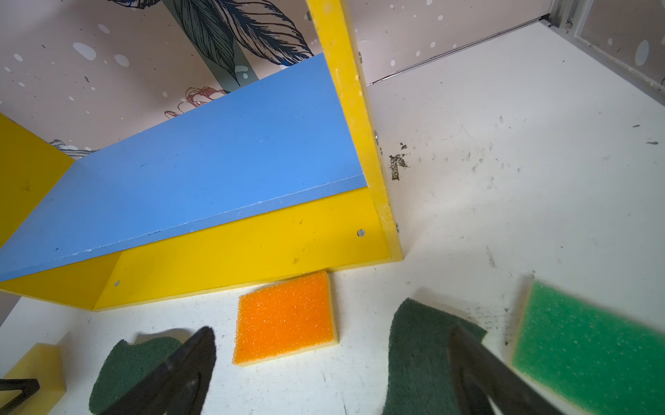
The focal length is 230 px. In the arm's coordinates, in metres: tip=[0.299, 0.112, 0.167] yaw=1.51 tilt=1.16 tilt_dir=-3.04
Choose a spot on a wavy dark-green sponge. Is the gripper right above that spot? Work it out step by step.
Wavy dark-green sponge: at (425, 345)
Spot straight below the gripper: (385, 372)
Offset right in the image ≈ 0.036 m
Offset up in the image ≈ 0.017 m
Image right, in the arm's axes = (cos(yaw), sin(yaw)) = (cos(1.51), sin(1.51)) = (0.061, 0.998)
Image up, in the arm's axes = (-sin(yaw), cos(yaw)) = (-0.998, 0.061)
Move = offset right · image right + offset up · image up = 0.036 · (0.061, 0.998) + 0.017 · (-0.998, 0.061) = (-0.015, 0.037) m
Target = tip + move = (0.299, 0.112) + (-0.015, 0.037) = (0.284, 0.149) m
Distance to move = √((-0.015)² + 0.037²) = 0.040 m
Lined up (within 0.02 m)? 0.040 ≥ 0.02, so no
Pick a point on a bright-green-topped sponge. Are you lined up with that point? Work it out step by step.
Bright-green-topped sponge: at (590, 345)
Spot straight below the gripper: (385, 372)
Offset right in the image ≈ 0.146 m
Offset up in the image ≈ 0.013 m
Image right, in the arm's axes = (cos(yaw), sin(yaw)) = (cos(1.51), sin(1.51)) = (0.061, 0.998)
Image up, in the arm's axes = (-sin(yaw), cos(yaw)) = (-0.998, 0.061)
Move = offset right · image right + offset up · image up = 0.146 · (0.061, 0.998) + 0.013 · (-0.998, 0.061) = (-0.004, 0.147) m
Target = tip + move = (0.299, 0.112) + (-0.004, 0.147) = (0.295, 0.259) m
Distance to move = √((-0.004)² + 0.147²) = 0.147 m
Lined up (within 0.02 m)? 0.147 ≥ 0.02, so no
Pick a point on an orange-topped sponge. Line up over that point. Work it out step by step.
Orange-topped sponge: at (286, 317)
Spot straight below the gripper: (385, 372)
Offset right in the image ≈ -0.101 m
Offset up in the image ≈ 0.048 m
Image right, in the arm's axes = (cos(yaw), sin(yaw)) = (cos(1.51), sin(1.51)) = (0.061, 0.998)
Image up, in the arm's axes = (-sin(yaw), cos(yaw)) = (-0.998, 0.061)
Move = offset right · image right + offset up · image up = -0.101 · (0.061, 0.998) + 0.048 · (-0.998, 0.061) = (-0.054, -0.098) m
Target = tip + move = (0.299, 0.112) + (-0.054, -0.098) = (0.245, 0.014) m
Distance to move = √((-0.054)² + (-0.098)²) = 0.112 m
Lined up already (within 0.02 m)? 0.112 ≥ 0.02, so no
